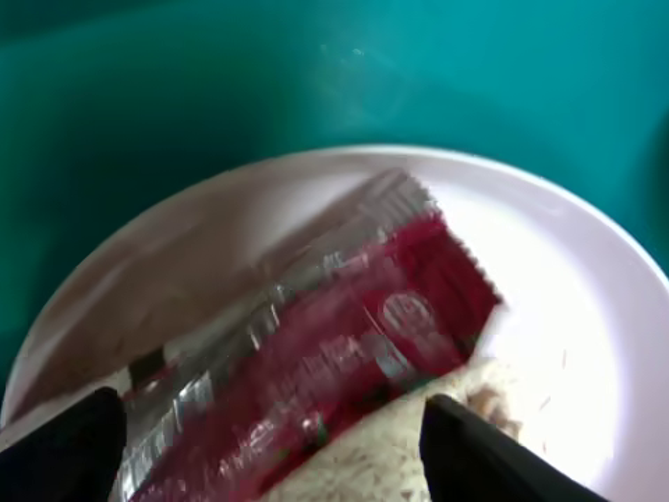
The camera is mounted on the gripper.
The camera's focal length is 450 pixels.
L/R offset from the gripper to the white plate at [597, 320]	3.5 inches to the right
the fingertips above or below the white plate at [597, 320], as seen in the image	below
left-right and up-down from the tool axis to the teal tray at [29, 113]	2.3 inches to the left and 2.1 inches up
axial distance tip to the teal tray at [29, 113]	1.7 inches
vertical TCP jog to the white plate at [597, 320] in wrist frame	0.1 inches up
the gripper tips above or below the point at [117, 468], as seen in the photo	above
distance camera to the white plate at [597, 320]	4.8 inches
